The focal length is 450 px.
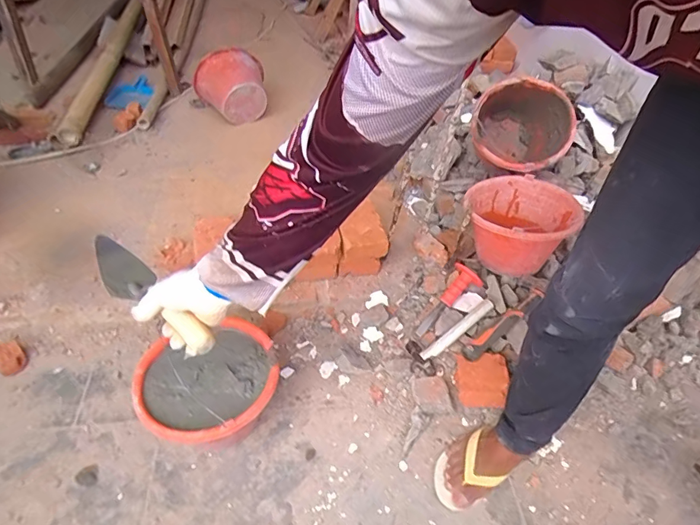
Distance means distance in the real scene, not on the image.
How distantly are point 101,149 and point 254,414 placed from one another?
3.323ft

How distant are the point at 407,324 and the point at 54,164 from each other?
106.4 cm

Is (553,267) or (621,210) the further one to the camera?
(553,267)

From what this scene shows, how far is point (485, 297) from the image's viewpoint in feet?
3.412

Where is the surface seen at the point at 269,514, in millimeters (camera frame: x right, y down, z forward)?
(-139, 439, 778)

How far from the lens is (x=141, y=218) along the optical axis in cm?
117.4

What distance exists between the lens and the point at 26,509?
76.1 cm

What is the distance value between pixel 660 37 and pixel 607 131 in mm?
1169

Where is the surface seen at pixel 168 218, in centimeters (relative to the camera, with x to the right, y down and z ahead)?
(-48.2, -11.7, 118.4)

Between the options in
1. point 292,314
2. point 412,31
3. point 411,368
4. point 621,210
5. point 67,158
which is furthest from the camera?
point 67,158

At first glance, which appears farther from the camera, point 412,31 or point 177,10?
point 177,10

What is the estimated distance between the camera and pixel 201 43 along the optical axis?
198.8cm

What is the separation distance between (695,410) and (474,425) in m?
0.477

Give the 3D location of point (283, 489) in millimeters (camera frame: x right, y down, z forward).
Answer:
(-120, 411, 807)

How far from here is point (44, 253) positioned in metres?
1.042

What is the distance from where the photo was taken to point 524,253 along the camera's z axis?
1011 millimetres

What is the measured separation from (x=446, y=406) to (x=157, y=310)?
1.969ft

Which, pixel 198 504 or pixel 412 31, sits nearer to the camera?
pixel 412 31

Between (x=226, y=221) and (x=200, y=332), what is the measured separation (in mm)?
592

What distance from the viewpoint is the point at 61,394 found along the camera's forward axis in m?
0.906

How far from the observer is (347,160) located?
37.6cm

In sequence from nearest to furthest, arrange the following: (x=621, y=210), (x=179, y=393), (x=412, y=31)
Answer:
(x=412, y=31) < (x=621, y=210) < (x=179, y=393)

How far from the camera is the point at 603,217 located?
551 mm
